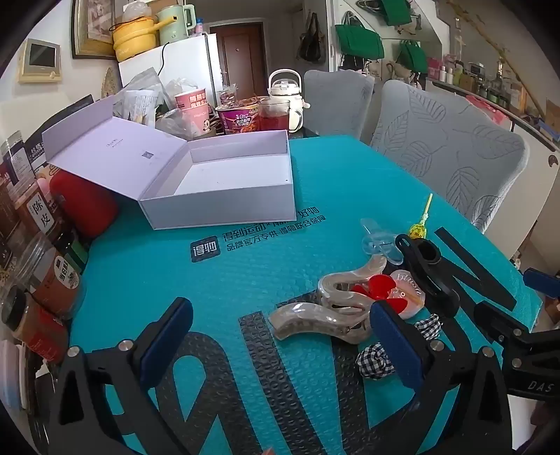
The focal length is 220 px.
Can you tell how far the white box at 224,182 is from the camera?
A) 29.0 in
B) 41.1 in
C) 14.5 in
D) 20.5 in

C) 14.5 in

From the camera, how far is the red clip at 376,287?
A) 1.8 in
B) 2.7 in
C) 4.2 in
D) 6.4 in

D) 6.4 in

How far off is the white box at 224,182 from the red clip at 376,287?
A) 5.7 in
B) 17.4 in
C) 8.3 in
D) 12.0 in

D) 12.0 in

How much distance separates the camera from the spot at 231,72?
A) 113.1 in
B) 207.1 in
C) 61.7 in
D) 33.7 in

A) 113.1 in

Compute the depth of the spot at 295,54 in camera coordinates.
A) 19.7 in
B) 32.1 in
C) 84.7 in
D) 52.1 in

C) 84.7 in

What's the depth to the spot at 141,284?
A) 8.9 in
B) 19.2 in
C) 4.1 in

A) 8.9 in

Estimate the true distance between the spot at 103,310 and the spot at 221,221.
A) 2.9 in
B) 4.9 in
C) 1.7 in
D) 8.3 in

D) 8.3 in

